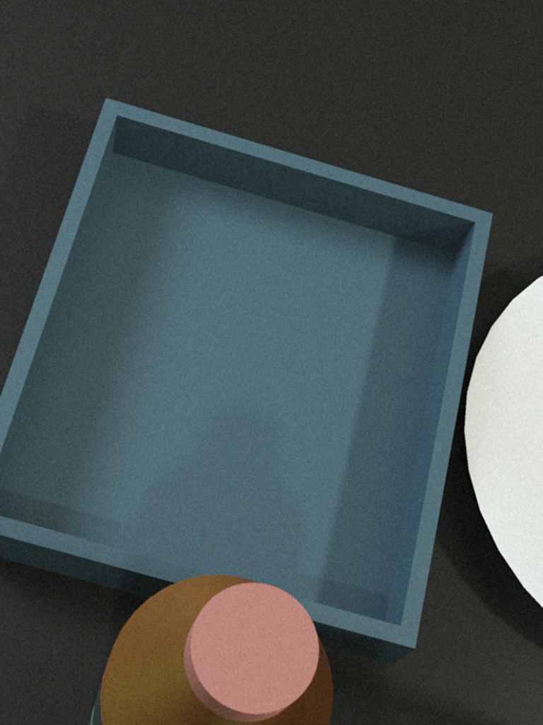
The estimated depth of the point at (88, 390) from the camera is 20.0 inches.
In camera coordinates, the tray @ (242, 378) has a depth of 20.6 inches.
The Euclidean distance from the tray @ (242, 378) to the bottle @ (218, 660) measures 9.5 inches.
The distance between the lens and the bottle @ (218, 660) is 11.4 inches.
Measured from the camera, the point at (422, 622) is 19.6 inches away.
